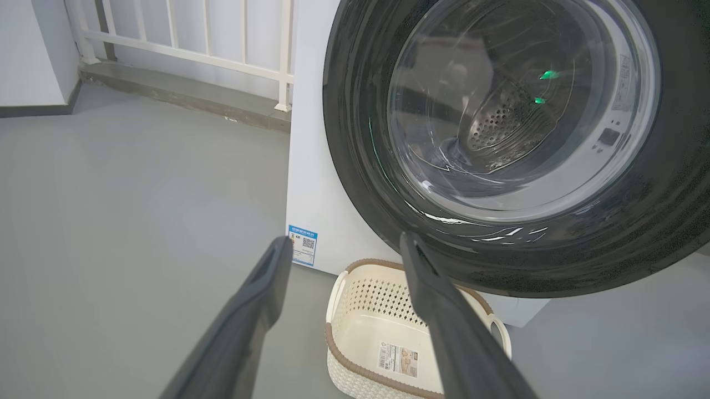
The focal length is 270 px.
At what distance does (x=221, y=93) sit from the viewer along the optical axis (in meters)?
1.231

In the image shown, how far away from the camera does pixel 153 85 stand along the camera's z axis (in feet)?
3.889

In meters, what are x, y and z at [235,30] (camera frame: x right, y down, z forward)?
(-0.482, -0.680, 1.101)

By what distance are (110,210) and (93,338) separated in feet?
1.210

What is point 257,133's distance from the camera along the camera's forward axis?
46.31 inches

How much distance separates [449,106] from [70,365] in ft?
2.320

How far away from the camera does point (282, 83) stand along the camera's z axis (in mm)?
1142

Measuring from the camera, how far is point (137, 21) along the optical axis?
46.55 inches

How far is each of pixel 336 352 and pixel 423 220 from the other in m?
0.236

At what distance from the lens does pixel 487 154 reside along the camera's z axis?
16.73 inches

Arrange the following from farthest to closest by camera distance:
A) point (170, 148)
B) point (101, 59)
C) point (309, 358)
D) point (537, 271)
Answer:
point (101, 59), point (170, 148), point (309, 358), point (537, 271)

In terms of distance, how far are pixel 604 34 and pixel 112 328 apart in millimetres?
857

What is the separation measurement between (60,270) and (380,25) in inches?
29.44

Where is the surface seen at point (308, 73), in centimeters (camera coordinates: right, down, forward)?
(-6.5, -18.0, 40.4)

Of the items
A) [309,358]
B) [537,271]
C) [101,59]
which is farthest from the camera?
[101,59]

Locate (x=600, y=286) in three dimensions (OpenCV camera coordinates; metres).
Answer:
(0.318, 0.119, 0.333)

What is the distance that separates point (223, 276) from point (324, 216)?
264 mm

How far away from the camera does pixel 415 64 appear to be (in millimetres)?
384

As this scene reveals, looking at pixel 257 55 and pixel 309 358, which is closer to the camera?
pixel 309 358

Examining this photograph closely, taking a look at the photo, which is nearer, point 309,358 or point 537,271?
point 537,271

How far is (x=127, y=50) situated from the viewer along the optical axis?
1.293m

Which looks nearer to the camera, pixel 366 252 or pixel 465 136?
pixel 465 136

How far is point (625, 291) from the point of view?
2.550ft
